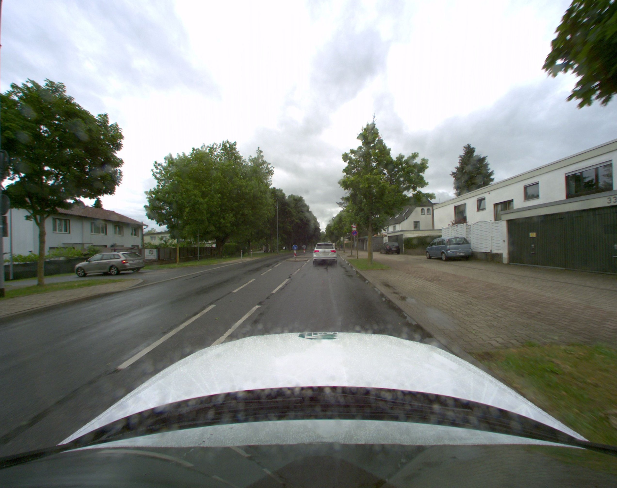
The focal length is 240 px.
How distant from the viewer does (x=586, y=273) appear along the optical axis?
801 centimetres

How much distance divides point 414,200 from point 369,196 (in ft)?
9.97

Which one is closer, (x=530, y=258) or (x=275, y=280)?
(x=275, y=280)

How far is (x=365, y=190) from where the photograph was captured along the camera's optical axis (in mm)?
14182

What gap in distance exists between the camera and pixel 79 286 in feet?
27.8

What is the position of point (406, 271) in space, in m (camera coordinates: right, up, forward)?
(4.81, -1.33, 11.43)

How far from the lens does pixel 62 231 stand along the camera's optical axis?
2670 centimetres

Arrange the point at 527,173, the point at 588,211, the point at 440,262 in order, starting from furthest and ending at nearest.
the point at 527,173 > the point at 440,262 > the point at 588,211

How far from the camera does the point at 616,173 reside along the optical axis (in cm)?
1221

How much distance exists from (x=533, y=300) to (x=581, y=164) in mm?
15790

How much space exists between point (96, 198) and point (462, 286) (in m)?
15.4

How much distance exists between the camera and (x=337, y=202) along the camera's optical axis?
63.2 m

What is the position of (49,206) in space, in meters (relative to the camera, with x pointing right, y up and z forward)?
(-11.11, 1.57, 10.43)

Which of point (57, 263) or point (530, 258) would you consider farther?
point (57, 263)

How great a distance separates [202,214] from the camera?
21.0 metres

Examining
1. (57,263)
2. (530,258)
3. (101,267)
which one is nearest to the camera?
(530,258)

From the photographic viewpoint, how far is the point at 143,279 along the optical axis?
11064 mm

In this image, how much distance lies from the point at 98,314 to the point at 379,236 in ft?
125

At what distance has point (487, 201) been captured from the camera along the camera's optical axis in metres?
22.4

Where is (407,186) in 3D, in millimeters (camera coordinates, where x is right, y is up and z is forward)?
(6472, 3694, 15258)

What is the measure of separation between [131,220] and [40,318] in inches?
1650

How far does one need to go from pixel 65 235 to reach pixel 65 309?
3010 centimetres

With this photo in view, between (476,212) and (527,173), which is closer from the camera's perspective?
(527,173)
